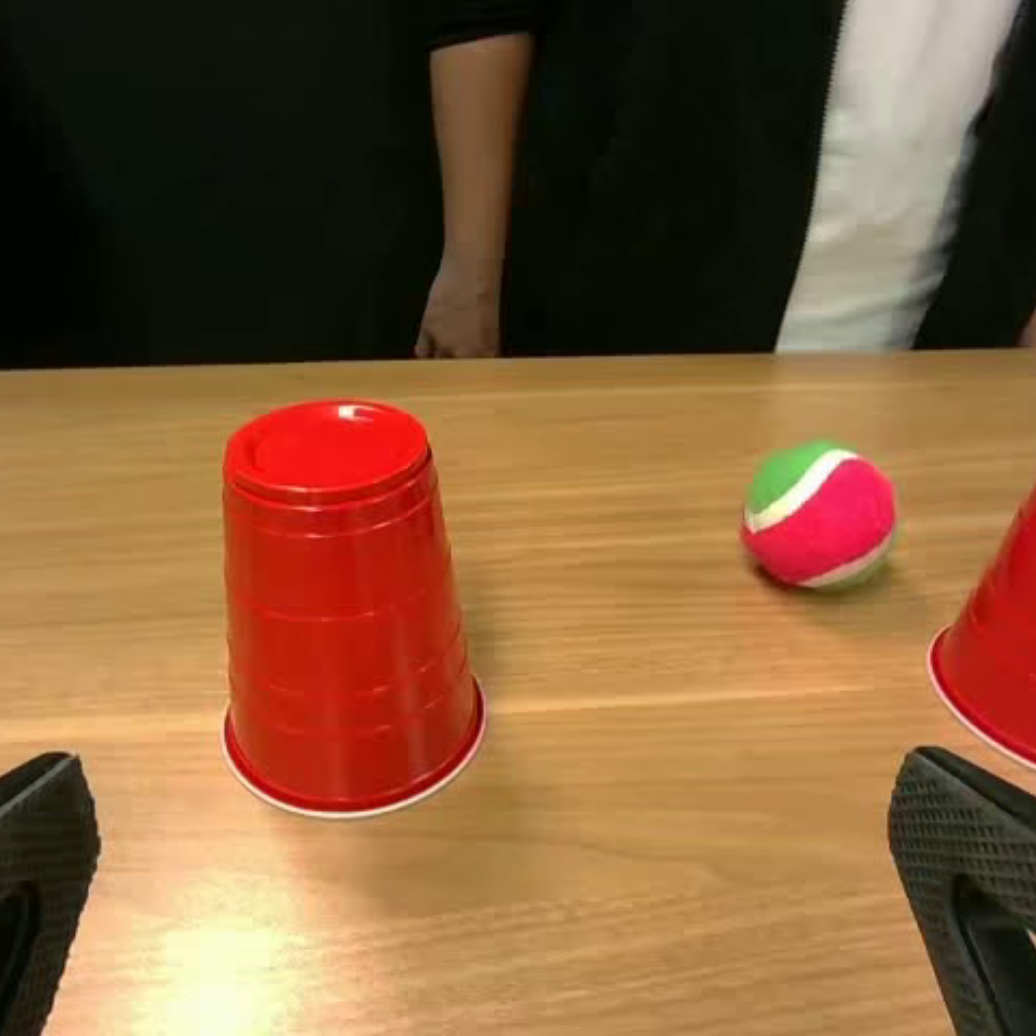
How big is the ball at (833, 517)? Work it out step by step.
Physical size ≈ 6.0 cm
Endpoints: (748, 501), (894, 530)
Size in the image = √((894 − 748)² + (530 − 501)²) = 149 px
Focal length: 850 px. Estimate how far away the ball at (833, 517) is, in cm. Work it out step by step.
Depth = focal length × physical size / size in the image = 850 × 6.0 / 149 = 34.2 cm
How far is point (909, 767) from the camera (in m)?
0.08
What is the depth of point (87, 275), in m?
0.60
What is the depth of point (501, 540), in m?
0.42
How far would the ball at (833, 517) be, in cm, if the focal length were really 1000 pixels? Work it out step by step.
Depth = focal length × physical size / size in the image = 1000 × 6.0 / 149 = 40.3 cm
